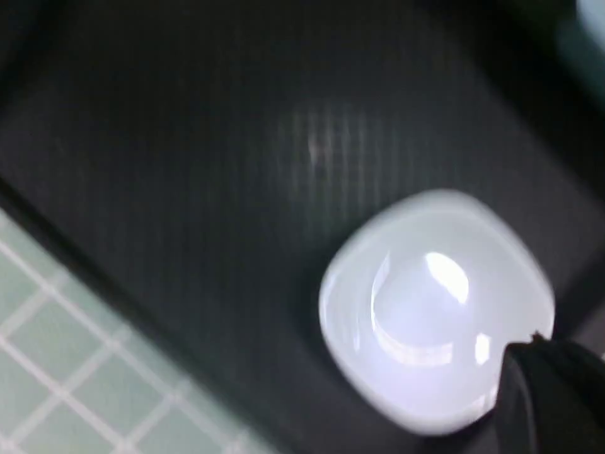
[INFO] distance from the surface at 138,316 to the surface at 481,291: 206mm
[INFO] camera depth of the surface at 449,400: 346mm
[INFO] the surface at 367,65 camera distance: 356mm
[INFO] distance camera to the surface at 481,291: 352mm
